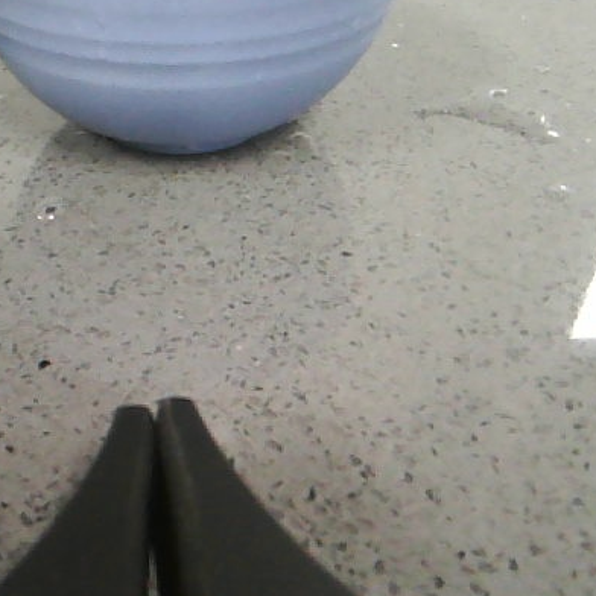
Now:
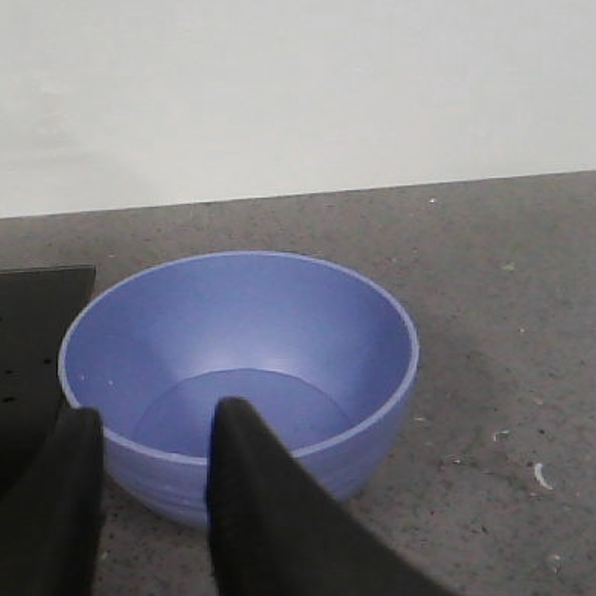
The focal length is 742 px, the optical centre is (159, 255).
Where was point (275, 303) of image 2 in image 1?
out of view
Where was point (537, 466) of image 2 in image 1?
[540, 117]
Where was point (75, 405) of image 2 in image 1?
out of view
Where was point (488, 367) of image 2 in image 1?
[484, 43]
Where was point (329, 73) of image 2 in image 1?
out of view
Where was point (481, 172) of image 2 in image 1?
out of view
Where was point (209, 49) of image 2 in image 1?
out of view
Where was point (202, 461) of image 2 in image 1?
out of view
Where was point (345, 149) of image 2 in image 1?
out of view
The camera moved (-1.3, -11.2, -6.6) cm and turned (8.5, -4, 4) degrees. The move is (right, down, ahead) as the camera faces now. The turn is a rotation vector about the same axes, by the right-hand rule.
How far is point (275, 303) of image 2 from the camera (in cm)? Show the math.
Same point in image 1: out of view, so can't triangulate
Depth ≈ 39.2 cm
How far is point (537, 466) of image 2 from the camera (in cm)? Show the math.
Same point in image 1: (540, 117)
Lens distortion: small
Corrected for the turn = (540, 117) rotated by (-8.5, 4, -4) degrees = (593, 197)
Parallax in y = 197 - 466 = -269 px
Pixels from centre = 197 - 255 = -58 px
Depth = (focal length * move down - pixels from centre * move ahead) / parallax = (742 * (-11.2) - (-58) * (-6.6)) / (-269) = (-8310.4 - 382.8) / (-269) = -8693.2 / (-269) = 32.3 cm
